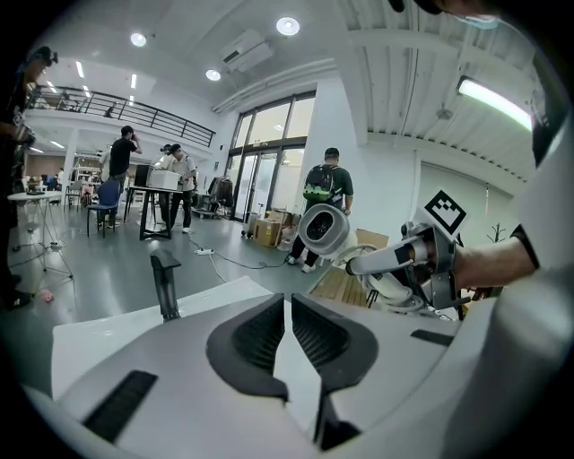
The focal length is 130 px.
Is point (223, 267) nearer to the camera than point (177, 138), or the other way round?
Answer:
point (223, 267)
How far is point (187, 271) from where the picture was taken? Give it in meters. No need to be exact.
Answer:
1.1 metres
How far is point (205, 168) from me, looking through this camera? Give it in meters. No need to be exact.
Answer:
4.9 metres
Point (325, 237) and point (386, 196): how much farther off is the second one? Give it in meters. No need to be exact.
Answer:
1.9 metres
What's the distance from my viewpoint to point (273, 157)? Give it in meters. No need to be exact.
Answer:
3.6 metres
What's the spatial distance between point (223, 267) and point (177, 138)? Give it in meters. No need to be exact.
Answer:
5.5 metres
